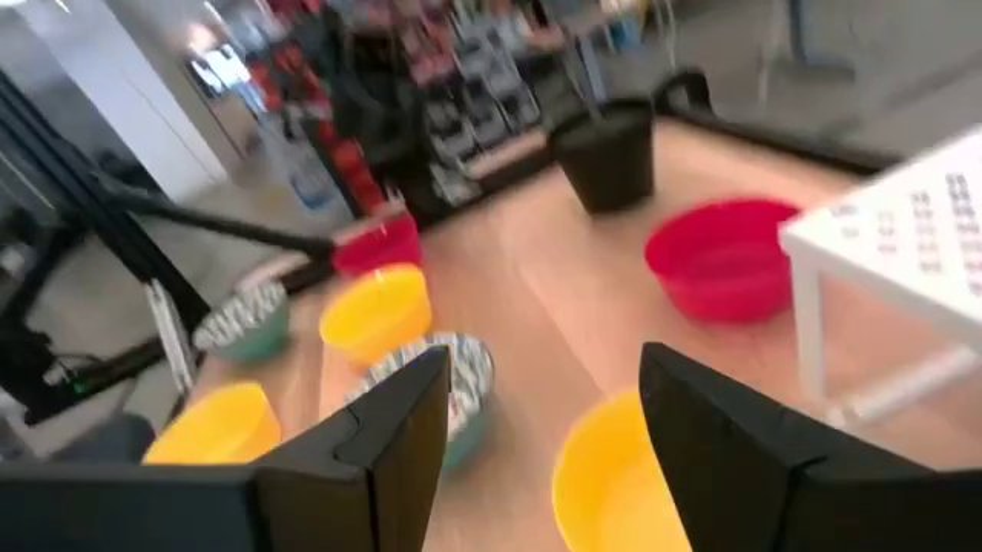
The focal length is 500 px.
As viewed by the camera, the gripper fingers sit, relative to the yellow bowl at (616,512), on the left.
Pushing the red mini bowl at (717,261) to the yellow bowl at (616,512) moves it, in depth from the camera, closer
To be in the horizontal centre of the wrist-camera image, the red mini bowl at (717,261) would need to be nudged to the left.
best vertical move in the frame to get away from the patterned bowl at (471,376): up
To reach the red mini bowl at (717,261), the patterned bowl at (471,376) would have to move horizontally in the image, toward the right.
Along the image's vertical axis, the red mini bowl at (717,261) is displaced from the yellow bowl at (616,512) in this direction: up.
